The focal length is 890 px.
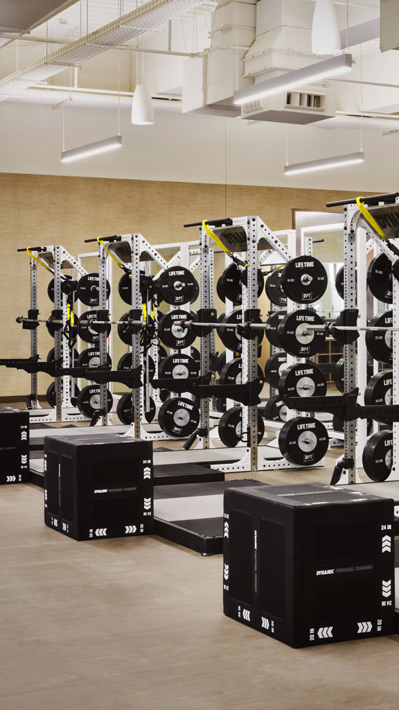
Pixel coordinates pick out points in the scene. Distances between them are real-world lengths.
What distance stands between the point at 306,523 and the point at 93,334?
7704mm

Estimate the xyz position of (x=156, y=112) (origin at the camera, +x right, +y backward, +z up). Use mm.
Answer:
(-692, -14281, 3870)

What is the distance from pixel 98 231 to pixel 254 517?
10.6 m

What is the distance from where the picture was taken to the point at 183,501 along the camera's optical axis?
6.27 m

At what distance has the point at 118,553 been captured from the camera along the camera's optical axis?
17.2 ft

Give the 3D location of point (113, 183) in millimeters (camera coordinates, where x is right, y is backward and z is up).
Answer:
(-1366, -14148, 2715)

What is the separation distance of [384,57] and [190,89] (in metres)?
2.78

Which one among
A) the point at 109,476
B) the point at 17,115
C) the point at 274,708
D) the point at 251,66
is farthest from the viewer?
the point at 17,115

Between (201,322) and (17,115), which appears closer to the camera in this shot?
(201,322)

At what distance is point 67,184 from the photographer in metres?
13.8

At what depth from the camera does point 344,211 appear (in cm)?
658

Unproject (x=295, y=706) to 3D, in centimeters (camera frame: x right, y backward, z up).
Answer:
(34, -314, -123)

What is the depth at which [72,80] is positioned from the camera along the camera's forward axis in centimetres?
1295

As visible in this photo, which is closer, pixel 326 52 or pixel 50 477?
pixel 50 477

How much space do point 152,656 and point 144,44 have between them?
10.4 m

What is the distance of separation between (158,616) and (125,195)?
10.8m

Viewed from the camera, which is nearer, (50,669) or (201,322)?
(50,669)

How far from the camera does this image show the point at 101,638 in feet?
12.5

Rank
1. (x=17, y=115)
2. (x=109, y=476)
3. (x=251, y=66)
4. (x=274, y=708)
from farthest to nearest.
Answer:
(x=17, y=115)
(x=251, y=66)
(x=109, y=476)
(x=274, y=708)

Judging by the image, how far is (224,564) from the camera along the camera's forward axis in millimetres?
4078

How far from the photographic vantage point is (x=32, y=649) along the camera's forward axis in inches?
145

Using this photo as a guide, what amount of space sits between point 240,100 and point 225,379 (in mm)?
2765

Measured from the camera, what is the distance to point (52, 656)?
11.9ft
